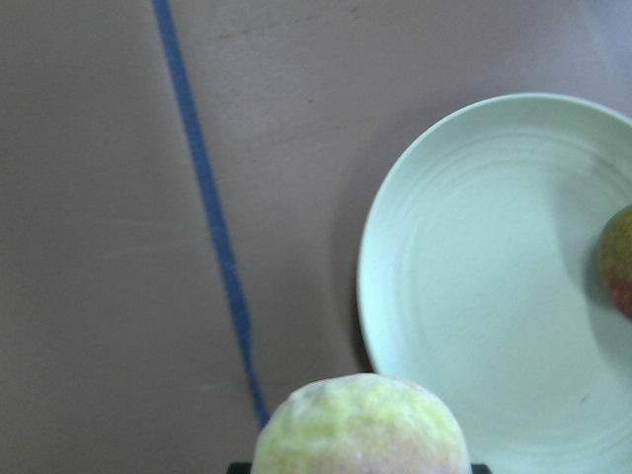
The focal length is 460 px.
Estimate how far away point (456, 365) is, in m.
0.26
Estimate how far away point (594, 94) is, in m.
0.32
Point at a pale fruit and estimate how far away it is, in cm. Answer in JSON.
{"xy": [356, 424], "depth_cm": 12.3}
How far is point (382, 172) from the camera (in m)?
0.29
